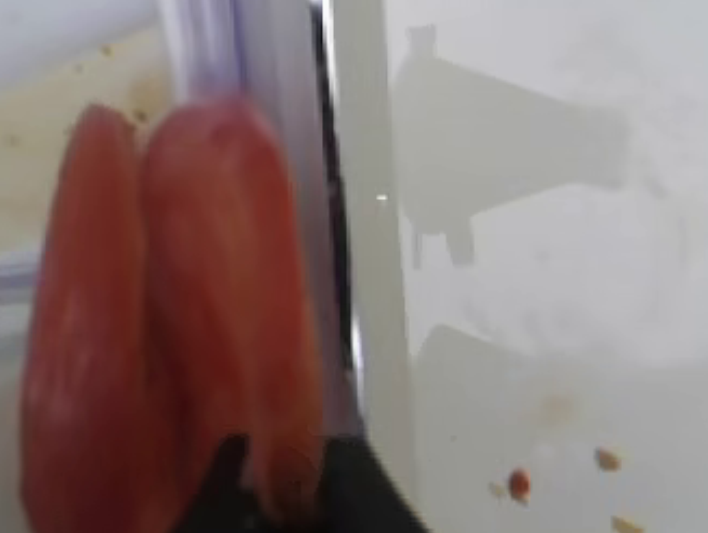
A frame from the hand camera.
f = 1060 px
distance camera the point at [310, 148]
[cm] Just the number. 16.2
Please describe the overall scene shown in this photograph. The image is a blurry close view of elongated red food pieces, possibly tomato slices, in a container on the left, with dark gripper tips at the lower edge. On the right is a pale surface with grey shadows or reflections and a few scattered crumbs.
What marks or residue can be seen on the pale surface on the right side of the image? The surface bears a few small reddish and tan crumbs along with faint smudges.
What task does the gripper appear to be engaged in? Handling food pieces in a container
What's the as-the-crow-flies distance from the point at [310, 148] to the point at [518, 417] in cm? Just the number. 5.7
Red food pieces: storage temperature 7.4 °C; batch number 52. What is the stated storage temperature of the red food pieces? 7.4 °C
